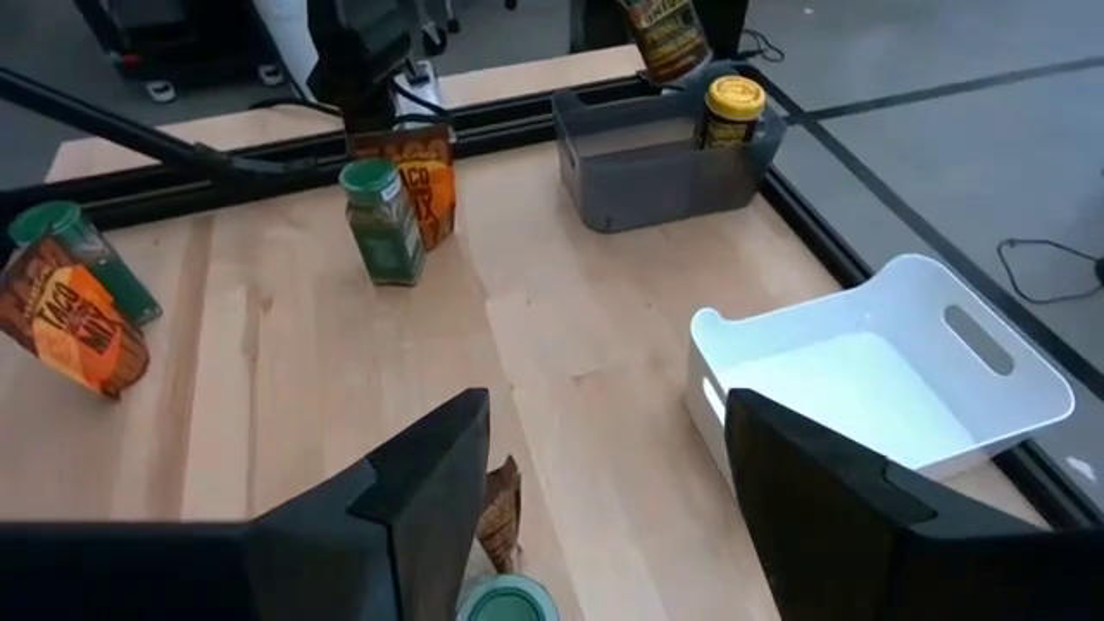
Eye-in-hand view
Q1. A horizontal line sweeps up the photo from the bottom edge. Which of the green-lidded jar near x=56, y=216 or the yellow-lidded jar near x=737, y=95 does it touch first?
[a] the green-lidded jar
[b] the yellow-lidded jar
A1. [a] the green-lidded jar

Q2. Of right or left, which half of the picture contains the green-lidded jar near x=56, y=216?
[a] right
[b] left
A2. [b] left

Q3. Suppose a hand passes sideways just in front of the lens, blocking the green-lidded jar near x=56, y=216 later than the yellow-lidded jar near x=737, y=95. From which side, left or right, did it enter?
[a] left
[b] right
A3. [b] right

